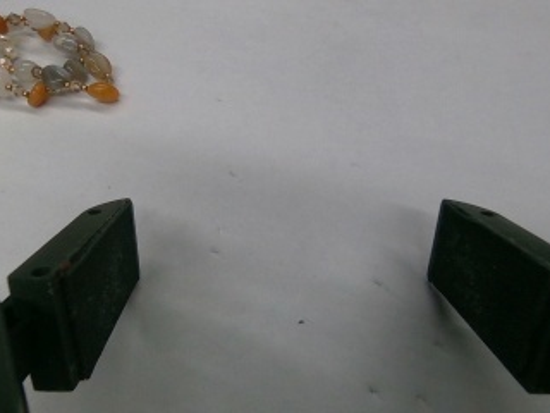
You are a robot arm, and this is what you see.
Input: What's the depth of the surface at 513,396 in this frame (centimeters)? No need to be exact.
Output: 9 centimeters
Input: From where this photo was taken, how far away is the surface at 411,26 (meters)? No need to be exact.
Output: 0.16 meters
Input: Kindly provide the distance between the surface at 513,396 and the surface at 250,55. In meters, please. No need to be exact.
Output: 0.13 meters
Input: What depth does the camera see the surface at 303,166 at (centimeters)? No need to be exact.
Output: 12 centimeters
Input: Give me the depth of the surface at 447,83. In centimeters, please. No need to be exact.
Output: 14 centimeters
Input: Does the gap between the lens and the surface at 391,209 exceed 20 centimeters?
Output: No
